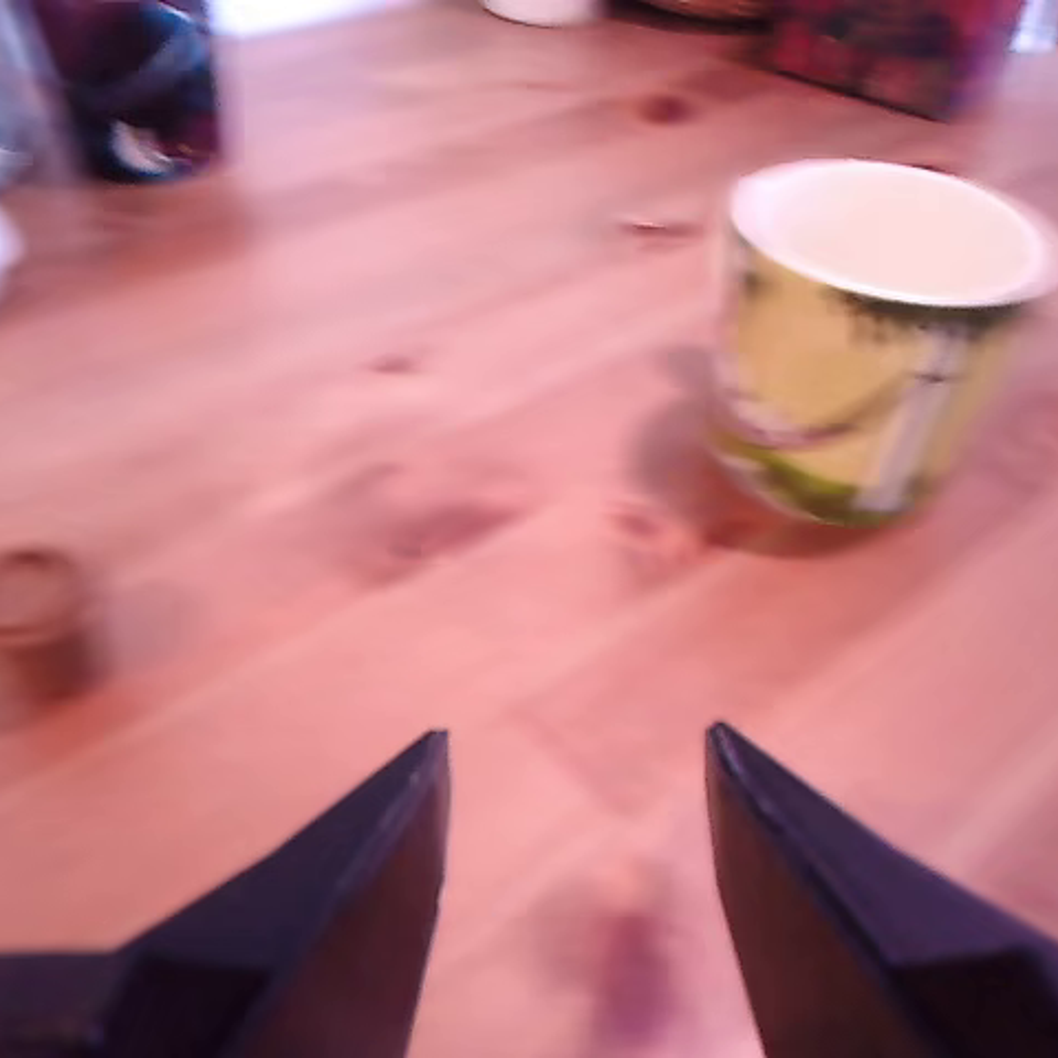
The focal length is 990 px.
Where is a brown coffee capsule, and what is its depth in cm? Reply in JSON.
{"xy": [29, 596], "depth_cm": 22.5}
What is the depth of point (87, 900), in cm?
20.8
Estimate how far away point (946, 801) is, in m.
0.234
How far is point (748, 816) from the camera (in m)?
0.103
